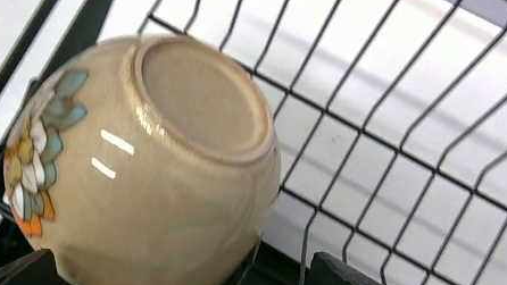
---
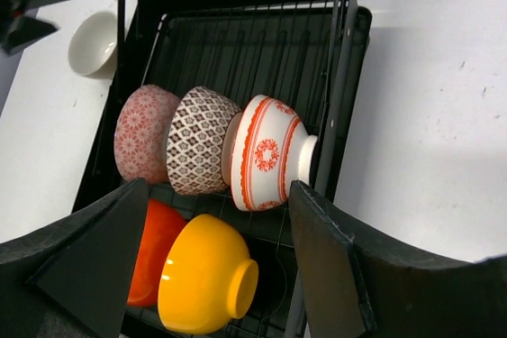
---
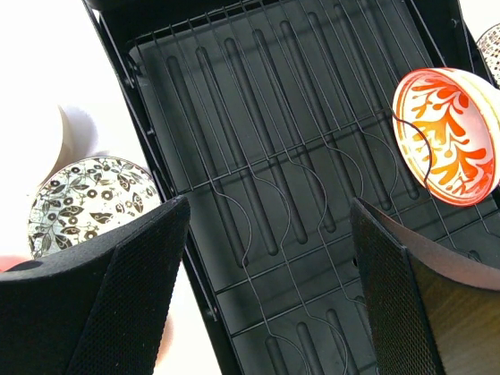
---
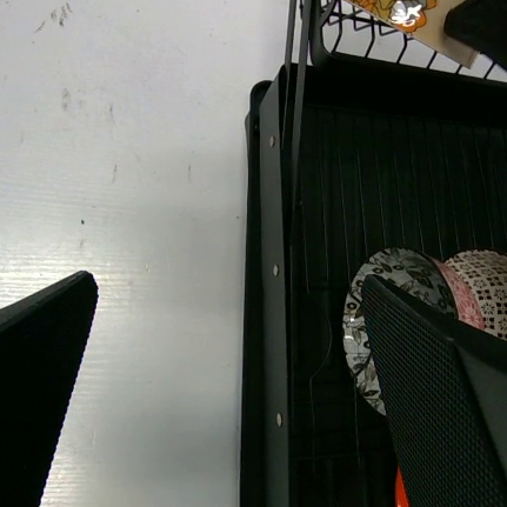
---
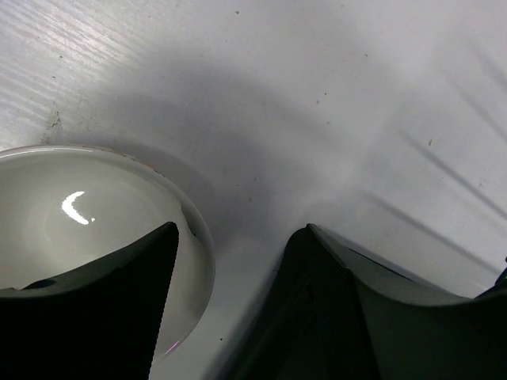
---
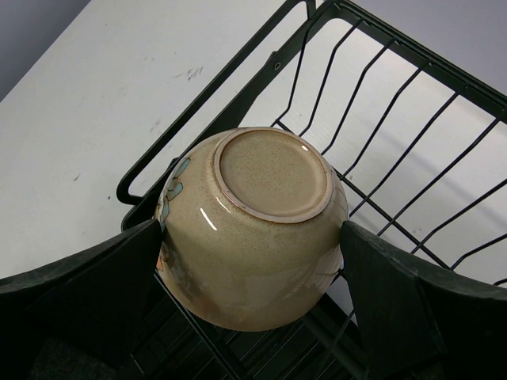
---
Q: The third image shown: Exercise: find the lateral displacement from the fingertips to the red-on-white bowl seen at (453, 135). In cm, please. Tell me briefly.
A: 15.8cm to the right.
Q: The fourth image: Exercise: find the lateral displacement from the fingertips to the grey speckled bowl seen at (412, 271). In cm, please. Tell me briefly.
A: Approximately 12.8cm to the right.
